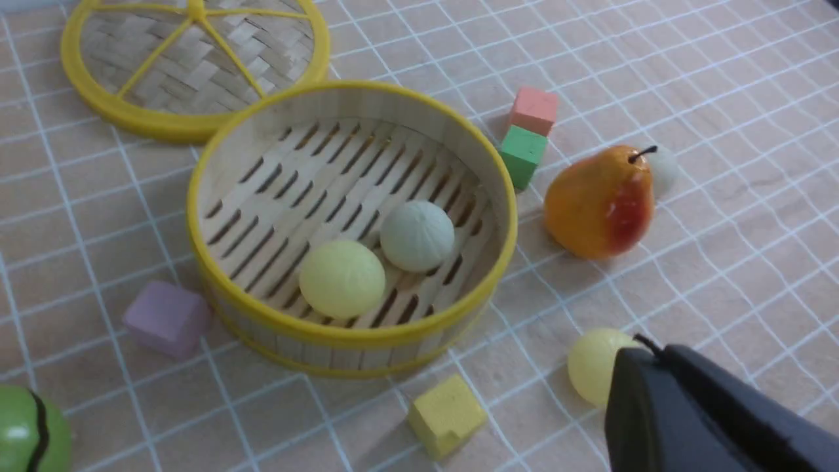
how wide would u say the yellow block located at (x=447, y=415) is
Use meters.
0.045 meters

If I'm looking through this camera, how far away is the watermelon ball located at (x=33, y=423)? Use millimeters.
297 millimeters

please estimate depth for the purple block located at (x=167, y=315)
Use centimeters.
36.2 centimeters

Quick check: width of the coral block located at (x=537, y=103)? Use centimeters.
3.8 centimeters

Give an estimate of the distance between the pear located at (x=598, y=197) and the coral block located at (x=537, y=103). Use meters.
0.128 meters

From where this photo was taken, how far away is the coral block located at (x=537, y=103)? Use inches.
20.3 inches

